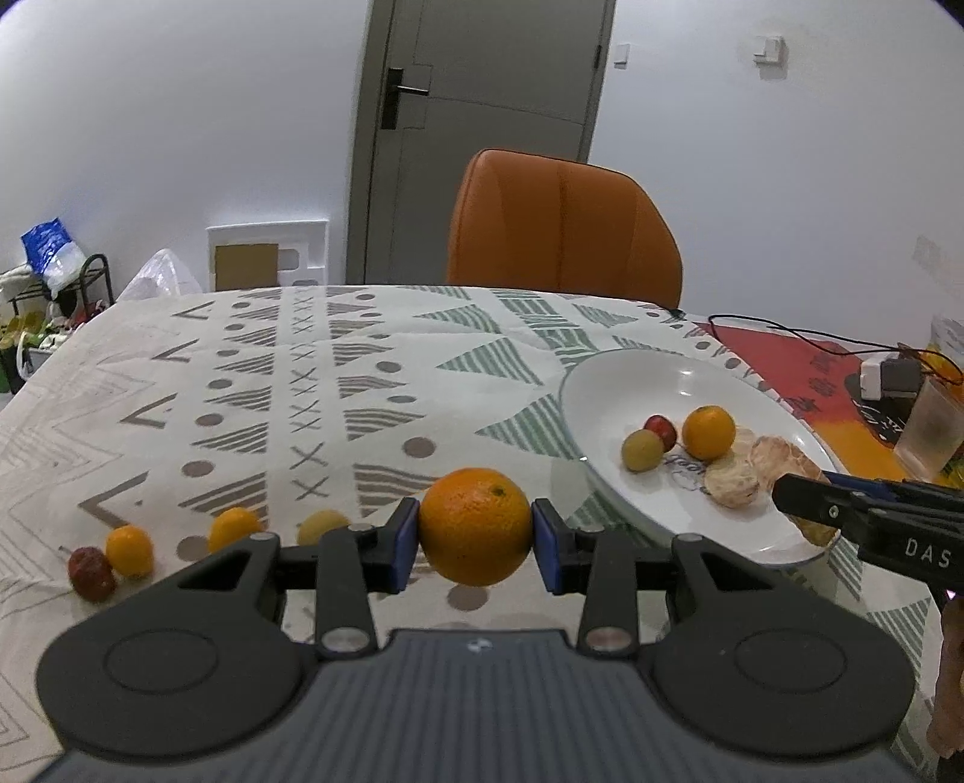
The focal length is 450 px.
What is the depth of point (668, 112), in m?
1.084
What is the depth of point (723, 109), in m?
0.879
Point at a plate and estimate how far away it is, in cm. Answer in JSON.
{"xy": [610, 393], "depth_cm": 29.8}
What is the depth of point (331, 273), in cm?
156.0
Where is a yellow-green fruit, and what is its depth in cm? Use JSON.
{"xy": [644, 447], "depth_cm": 24.9}
